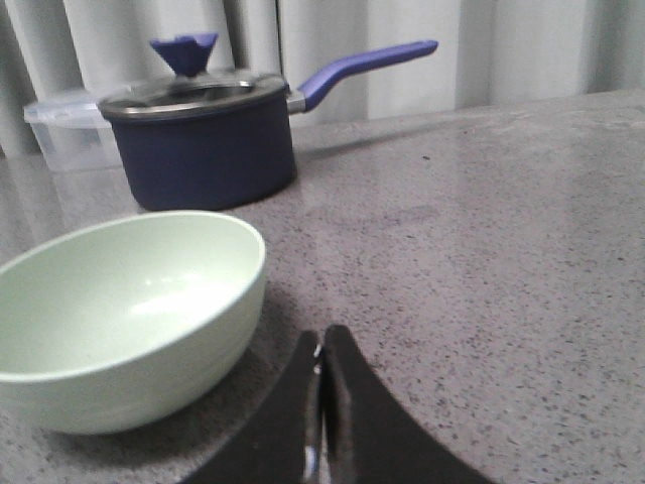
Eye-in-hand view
Operator: How far into the scene is the spot at pixel x=341, y=378, counting from the camera? Measure in centimetres.
Robot: 8.8 centimetres
Operator: depth of the spot at pixel x=602, y=407
Measure in centimetres.
Robot: 19.9 centimetres
Operator: Report the depth value at the spot at pixel x=578, y=397. Measure in centimetres.
Robot: 20.5 centimetres
Operator: Tell me the distance between the camera and the spot at pixel x=81, y=409. Measure in centimetres.
Robot: 17.9 centimetres
Operator: Checking: how far is the spot at pixel x=328, y=123 from my camera right now? Measure in centimetres.
Robot: 67.7 centimetres
Operator: The spot at pixel x=20, y=357 is how far from the camera? Measure in centimetres.
Robot: 23.4 centimetres
Operator: So is the spot at pixel x=207, y=250 further from the camera than 51 centimetres, would you say?
Robot: no
Operator: How long would a straight line from the spot at pixel x=81, y=409 to the spot at pixel x=20, y=357 be? Measure in centimetres.
Robot: 7.7 centimetres
